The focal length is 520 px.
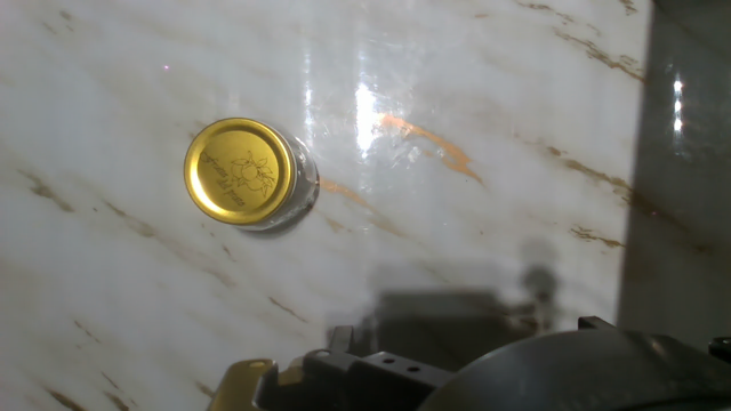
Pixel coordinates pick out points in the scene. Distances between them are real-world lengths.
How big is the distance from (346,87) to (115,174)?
0.666 feet

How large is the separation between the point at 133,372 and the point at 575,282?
37.4cm

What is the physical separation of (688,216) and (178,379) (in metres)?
0.442

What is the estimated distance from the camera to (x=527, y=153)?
1.396 feet

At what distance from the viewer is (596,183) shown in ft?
1.398

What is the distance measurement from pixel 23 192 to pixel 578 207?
45.8 cm

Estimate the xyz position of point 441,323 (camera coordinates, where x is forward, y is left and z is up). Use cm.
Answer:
(42.9, -5.7, -9.7)

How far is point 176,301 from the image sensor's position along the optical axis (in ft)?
1.410

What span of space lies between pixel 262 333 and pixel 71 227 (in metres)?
0.180

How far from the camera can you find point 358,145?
42.6cm

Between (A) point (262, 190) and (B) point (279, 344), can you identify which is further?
(B) point (279, 344)

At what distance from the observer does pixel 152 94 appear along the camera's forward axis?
425mm

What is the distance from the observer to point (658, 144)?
0.425 meters

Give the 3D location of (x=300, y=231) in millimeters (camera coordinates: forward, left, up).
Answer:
(428, 60, -20)

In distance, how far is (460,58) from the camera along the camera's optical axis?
0.423m

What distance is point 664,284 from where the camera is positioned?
1.409 feet

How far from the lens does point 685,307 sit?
1.412ft

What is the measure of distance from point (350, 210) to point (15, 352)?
0.994 feet

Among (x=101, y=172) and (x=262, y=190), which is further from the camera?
(x=101, y=172)

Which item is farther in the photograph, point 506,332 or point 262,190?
point 506,332

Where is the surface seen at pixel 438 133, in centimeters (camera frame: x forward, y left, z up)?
(42.6, -5.4, 6.2)
